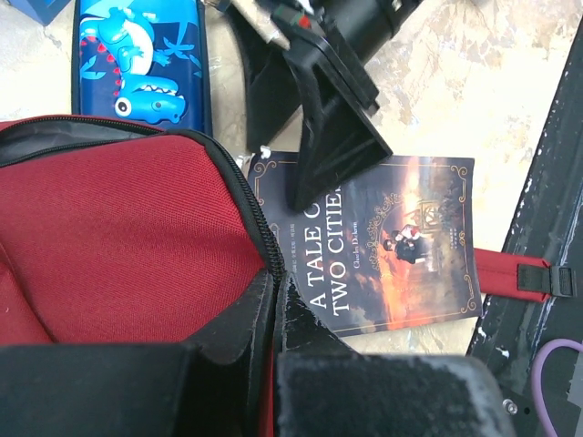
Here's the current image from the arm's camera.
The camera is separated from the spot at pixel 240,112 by 33.5 centimeters.
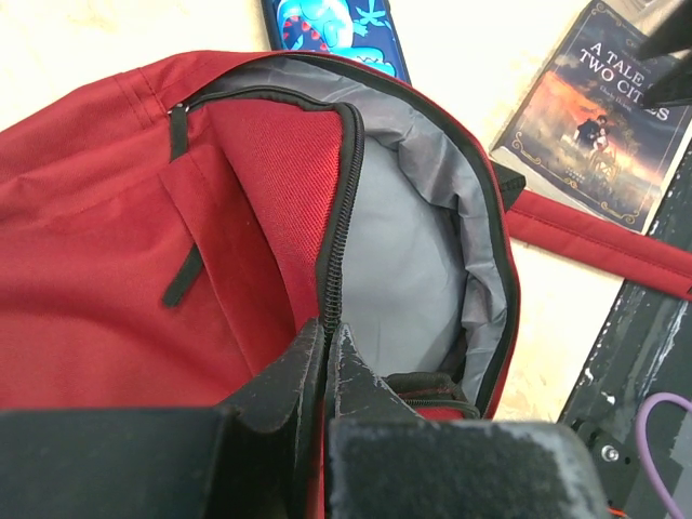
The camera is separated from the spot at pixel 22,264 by 25.7 centimeters.
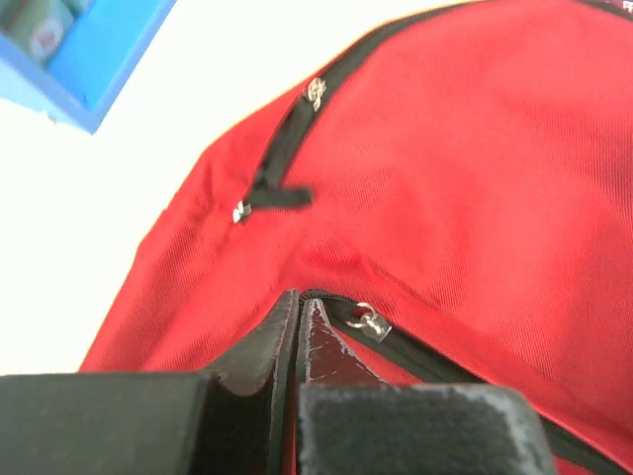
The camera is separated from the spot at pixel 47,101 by 25.4 centimeters.
